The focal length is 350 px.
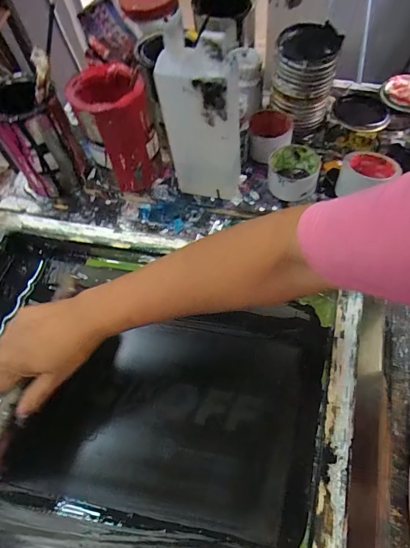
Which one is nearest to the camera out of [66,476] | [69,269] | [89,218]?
[66,476]

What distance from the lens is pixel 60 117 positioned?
59.5 centimetres

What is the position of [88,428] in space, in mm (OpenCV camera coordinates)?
(-143, 192, 432)

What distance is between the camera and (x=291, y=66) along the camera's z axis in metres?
0.584

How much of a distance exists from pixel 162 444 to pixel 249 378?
0.133 metres

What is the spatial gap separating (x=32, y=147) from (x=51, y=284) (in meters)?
0.208

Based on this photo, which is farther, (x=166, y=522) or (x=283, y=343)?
(x=283, y=343)

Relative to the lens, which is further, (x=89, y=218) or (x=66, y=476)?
(x=89, y=218)

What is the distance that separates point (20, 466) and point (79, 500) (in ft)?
0.275

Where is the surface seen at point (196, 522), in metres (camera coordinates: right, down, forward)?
(-0.010, 0.273, 0.358)

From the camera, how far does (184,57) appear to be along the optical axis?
462 mm

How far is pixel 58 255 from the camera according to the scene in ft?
1.975

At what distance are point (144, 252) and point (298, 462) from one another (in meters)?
0.357

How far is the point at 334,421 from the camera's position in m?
0.366

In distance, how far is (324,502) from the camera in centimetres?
32.5

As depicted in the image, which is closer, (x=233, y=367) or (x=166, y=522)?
(x=166, y=522)

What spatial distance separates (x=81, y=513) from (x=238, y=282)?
1.034 feet

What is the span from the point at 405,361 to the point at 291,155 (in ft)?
1.247

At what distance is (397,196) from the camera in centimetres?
25.2

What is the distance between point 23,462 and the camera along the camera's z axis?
16.48 inches

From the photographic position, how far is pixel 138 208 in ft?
2.130

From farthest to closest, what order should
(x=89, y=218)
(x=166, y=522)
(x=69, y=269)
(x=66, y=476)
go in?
(x=89, y=218), (x=69, y=269), (x=66, y=476), (x=166, y=522)

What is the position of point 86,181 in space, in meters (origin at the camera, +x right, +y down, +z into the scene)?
(-0.204, -0.157, 0.683)
